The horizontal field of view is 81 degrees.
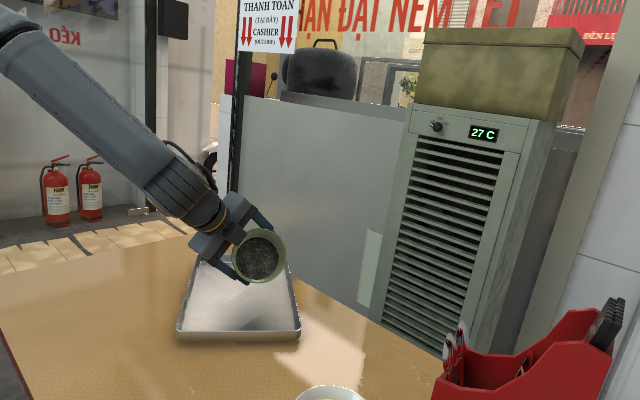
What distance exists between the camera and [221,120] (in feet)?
7.846

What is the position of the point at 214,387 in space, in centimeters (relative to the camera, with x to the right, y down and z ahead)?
(-16.5, 29.3, 58.3)

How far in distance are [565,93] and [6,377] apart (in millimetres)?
2130

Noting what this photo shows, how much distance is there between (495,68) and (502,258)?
1.730 ft

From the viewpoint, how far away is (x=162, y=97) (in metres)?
3.012

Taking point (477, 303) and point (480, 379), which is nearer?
point (480, 379)

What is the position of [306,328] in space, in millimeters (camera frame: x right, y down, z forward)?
(-27, 260, 755)

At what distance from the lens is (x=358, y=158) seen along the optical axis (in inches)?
66.01

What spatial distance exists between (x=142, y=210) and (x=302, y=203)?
1798 millimetres

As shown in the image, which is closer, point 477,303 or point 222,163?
point 477,303

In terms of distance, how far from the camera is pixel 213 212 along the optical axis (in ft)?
2.059

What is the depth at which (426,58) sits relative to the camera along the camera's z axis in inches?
44.38

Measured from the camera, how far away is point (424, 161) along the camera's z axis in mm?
1138

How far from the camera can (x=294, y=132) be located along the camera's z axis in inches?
75.37

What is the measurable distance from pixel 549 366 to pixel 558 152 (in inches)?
39.13

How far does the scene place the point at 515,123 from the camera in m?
0.967

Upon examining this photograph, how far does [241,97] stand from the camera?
2.123m

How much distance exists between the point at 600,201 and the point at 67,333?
4.498 ft

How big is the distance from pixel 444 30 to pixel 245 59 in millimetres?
1292

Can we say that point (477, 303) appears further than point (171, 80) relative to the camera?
No

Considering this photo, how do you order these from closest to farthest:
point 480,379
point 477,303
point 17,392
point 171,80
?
point 480,379 → point 477,303 → point 17,392 → point 171,80

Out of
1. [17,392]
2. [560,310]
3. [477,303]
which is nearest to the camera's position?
[477,303]

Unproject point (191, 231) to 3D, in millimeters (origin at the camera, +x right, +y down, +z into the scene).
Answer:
(-1002, 246, 2912)
